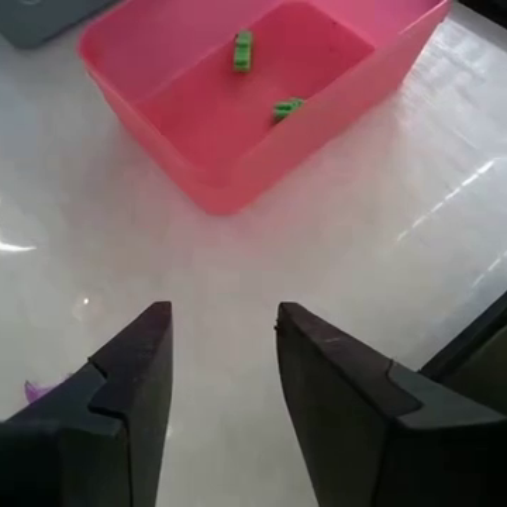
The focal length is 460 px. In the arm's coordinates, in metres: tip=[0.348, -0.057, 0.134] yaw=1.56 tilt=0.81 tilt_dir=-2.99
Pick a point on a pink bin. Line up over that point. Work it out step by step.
Pink bin: pixel (223, 178)
Spot straight below the gripper: (259, 400)
Error right in the image ≈ -0.009 m
Error up in the image ≈ 0.097 m
Image right, in the arm's axes = (cos(yaw), sin(yaw)) = (cos(1.56), sin(1.56)) = (0.011, 1.000)
Image up, in the arm's axes = (-sin(yaw), cos(yaw)) = (-1.000, 0.011)
Move = error right × image right + error up × image up = -0.009 × (0.011, 1.000) + 0.097 × (-1.000, 0.011) = (-0.097, -0.008) m
Goal = tip + move = (0.348, -0.057) + (-0.097, -0.008) = (0.251, -0.065) m
Length of the move = √((-0.097)² + (-0.008)²) = 0.097 m
Lined up to begin with (within 0.02 m)? 0.097 ≥ 0.02, so no
